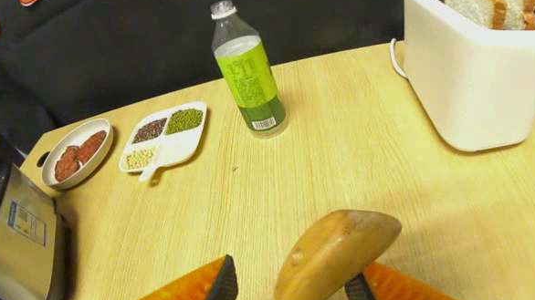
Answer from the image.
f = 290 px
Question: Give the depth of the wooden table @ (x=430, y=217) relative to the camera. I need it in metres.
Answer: I'd say 0.245 m.

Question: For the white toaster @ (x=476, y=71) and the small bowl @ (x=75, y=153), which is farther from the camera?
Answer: The small bowl is the more distant one.

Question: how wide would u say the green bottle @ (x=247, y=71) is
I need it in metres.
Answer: roughly 0.056 m

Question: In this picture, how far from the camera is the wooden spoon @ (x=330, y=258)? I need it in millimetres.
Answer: The camera is 111 mm from the wooden spoon @ (x=330, y=258).

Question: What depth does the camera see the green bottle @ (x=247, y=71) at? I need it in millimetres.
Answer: Maybe 322 mm.

